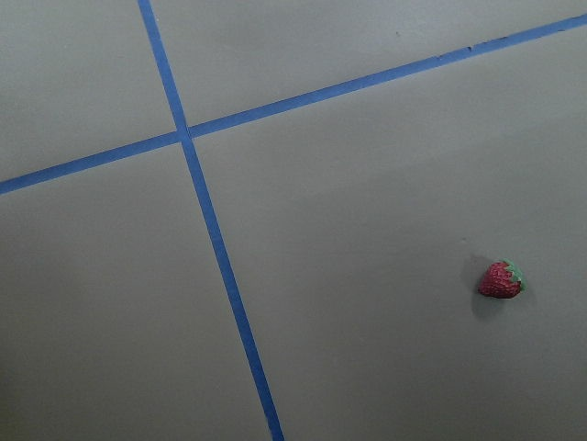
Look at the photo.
> Please verify whether the lens is less than 25 cm from the point at column 180, row 368.
no
> Please verify whether the lens is less than 90 cm from the point at column 376, row 389.
yes
> Please verify whether the lens is less than 20 cm from the point at column 583, row 387.
no
> Please verify whether the lens is less than 50 cm from the point at column 133, row 316.
yes
> Please verify whether the lens is less than 17 cm from the point at column 573, row 299.
no
> Please verify whether the lens is less than 15 cm from the point at column 203, row 371.
no
> camera to the point at column 411, row 92 distance pls
I need it in centimetres. Leave out the unit.
38.0
> How far apart are the point at column 583, row 387 and the point at column 180, row 368 in real space, point to point? I need it in centimetres. Leave out the unit.
35.8
